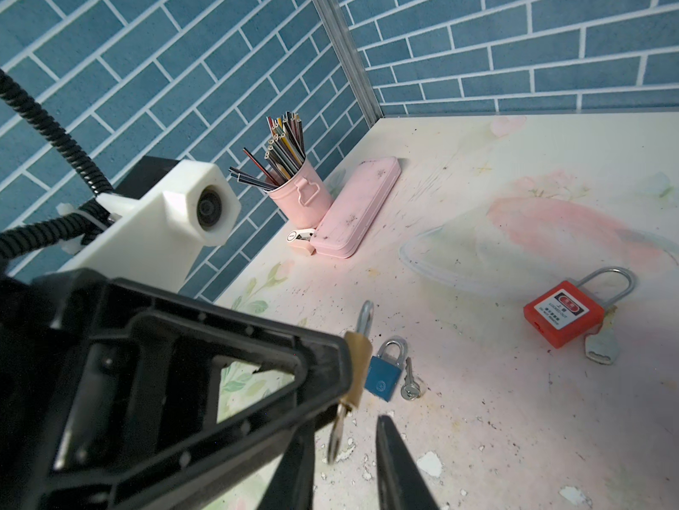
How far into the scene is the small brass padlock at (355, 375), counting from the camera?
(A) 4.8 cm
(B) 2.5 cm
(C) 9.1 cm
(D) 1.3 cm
C
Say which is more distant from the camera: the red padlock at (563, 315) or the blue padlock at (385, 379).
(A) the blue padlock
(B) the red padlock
A
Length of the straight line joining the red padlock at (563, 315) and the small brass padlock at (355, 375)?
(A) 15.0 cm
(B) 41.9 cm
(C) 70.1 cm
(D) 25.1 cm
D
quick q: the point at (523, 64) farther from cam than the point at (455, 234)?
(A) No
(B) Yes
B
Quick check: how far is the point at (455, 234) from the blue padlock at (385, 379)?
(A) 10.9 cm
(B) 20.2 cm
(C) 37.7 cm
B
